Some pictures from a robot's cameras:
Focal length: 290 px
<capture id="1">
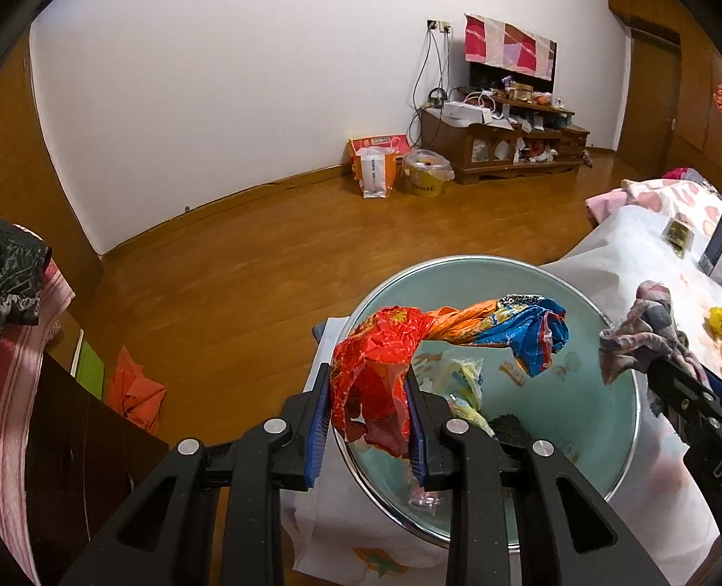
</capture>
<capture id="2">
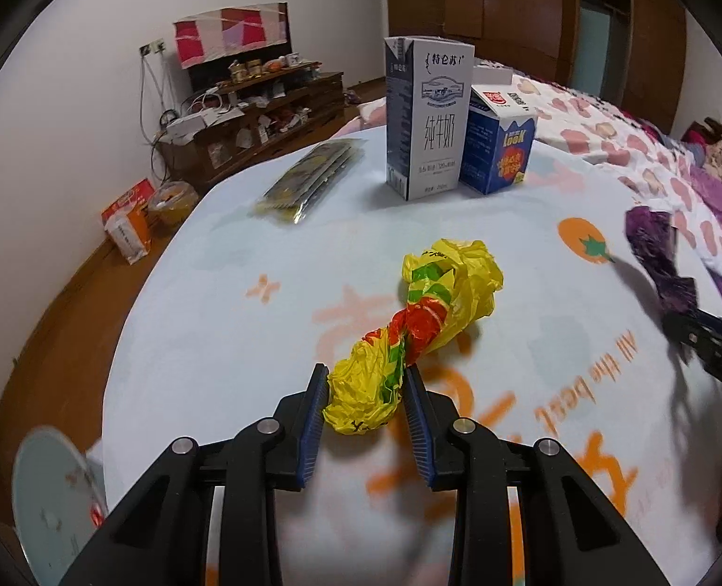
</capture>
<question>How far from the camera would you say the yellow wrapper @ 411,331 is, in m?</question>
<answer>0.11</answer>
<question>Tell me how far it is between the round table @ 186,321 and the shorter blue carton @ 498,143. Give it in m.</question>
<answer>0.26</answer>
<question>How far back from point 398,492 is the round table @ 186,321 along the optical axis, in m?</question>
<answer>0.05</answer>
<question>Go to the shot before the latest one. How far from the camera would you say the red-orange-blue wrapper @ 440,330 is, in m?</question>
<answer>0.13</answer>
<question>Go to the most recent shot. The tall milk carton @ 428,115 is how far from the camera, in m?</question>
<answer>0.17</answer>
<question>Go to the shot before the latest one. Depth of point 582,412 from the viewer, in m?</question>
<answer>0.18</answer>
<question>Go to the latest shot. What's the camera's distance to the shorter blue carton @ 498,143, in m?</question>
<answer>0.19</answer>
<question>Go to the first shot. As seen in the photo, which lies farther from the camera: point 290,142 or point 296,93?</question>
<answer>point 290,142</answer>
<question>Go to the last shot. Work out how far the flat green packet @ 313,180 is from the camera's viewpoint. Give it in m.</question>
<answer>0.22</answer>
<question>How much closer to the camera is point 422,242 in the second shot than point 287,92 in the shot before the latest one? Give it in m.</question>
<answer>1.14</answer>
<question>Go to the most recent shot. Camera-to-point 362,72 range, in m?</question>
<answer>2.78</answer>
